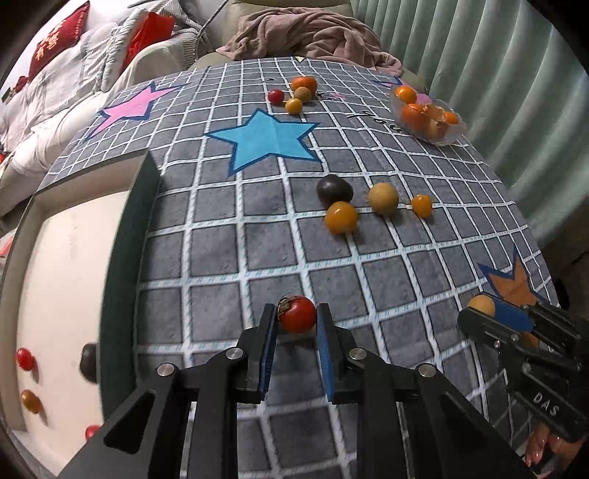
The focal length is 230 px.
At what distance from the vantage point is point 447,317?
13.8cm

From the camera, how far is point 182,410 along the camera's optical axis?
0.06 meters

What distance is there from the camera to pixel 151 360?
10.8 centimetres

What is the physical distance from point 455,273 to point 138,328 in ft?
0.79

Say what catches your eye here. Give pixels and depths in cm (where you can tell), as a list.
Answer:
- small red tomato (297,314): 11.0 cm
- white tray (66,280)

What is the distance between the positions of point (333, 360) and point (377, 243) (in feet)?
0.36

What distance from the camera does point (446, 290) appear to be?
14.9 centimetres

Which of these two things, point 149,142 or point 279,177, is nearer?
point 279,177

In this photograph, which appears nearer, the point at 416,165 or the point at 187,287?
the point at 187,287

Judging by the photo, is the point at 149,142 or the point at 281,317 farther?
the point at 149,142

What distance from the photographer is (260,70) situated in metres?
0.36

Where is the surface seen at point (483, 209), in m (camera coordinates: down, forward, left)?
(-0.052, 0.206, -0.229)

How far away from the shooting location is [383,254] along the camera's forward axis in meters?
0.16

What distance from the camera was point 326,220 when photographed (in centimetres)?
16.0

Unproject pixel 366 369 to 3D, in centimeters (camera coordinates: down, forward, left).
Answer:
(4.1, 7.0, -2.4)

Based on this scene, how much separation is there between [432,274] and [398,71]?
0.93 meters

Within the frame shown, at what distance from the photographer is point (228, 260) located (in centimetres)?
14.7

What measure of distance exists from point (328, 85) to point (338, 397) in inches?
17.16
